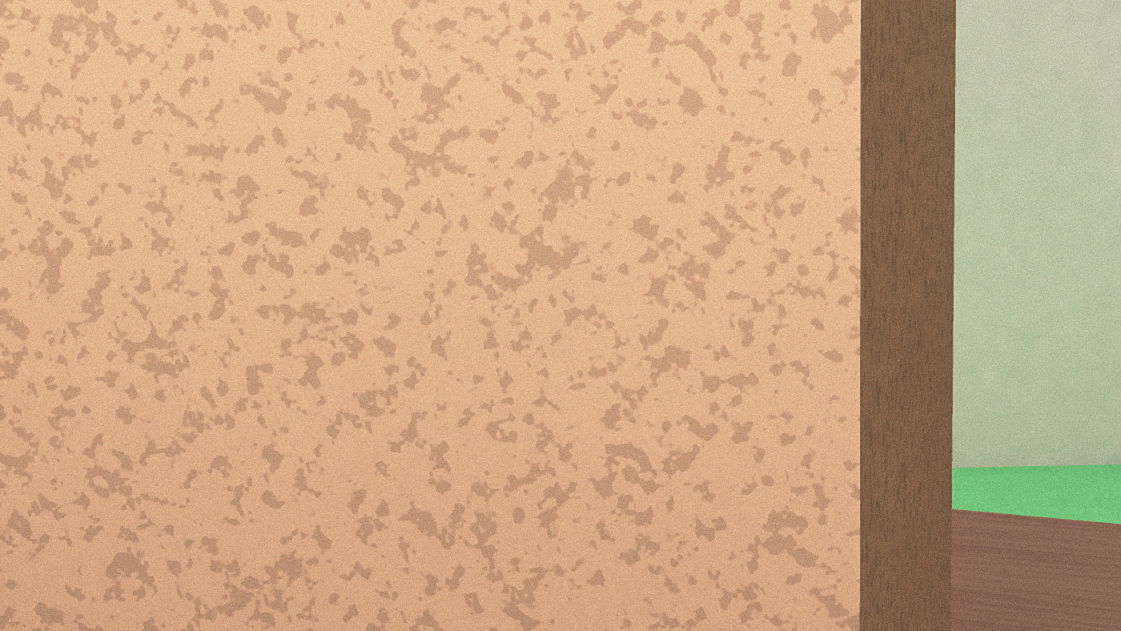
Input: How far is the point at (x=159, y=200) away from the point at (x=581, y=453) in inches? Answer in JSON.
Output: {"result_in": 3.1}
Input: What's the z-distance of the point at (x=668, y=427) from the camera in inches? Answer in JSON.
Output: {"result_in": 15.9}
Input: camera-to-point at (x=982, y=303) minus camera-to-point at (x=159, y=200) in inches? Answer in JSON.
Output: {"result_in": 141.7}
